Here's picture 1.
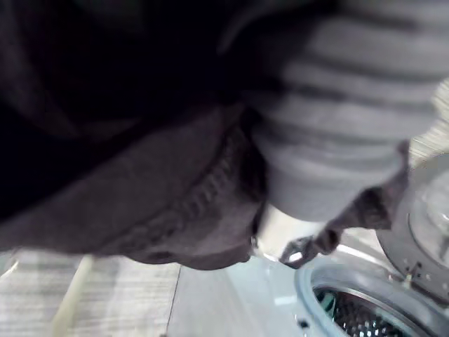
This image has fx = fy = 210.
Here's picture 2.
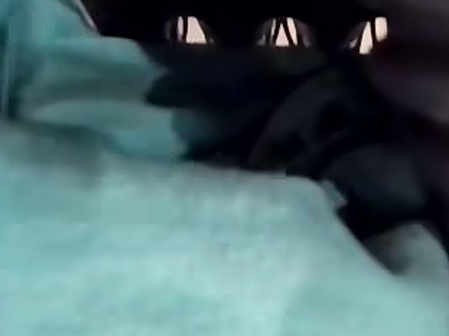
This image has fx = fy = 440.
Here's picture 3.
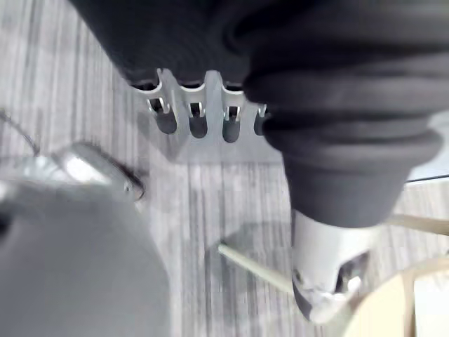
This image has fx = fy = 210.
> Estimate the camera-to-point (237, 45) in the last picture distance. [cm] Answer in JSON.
{"result_cm": 5.4}
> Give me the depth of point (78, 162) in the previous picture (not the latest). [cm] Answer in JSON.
{"result_cm": 6.5}
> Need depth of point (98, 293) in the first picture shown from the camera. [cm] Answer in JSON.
{"result_cm": 64.7}
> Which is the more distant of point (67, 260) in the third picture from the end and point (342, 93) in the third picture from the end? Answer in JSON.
{"result": "point (67, 260) in the third picture from the end"}
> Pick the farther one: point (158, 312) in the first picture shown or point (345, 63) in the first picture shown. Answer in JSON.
{"result": "point (158, 312) in the first picture shown"}
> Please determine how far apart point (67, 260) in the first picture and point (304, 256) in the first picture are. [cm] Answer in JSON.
{"result_cm": 70.6}
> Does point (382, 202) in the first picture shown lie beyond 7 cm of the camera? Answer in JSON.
{"result": true}
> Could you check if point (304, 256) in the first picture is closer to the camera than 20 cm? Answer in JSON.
{"result": true}
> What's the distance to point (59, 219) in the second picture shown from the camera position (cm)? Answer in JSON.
{"result_cm": 6.3}
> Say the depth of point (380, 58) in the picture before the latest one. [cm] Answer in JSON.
{"result_cm": 6.5}
